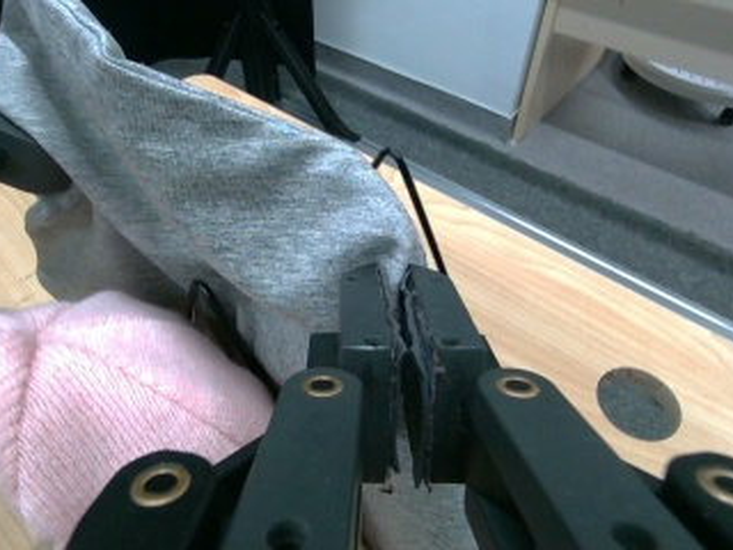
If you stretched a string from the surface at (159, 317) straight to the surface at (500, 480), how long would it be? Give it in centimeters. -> 10.6
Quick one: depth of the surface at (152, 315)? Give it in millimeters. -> 139
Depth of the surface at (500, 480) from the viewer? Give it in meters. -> 0.066
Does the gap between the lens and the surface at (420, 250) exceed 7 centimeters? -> yes
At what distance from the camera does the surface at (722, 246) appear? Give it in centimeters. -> 118.3
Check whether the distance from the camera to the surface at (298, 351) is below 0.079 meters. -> no
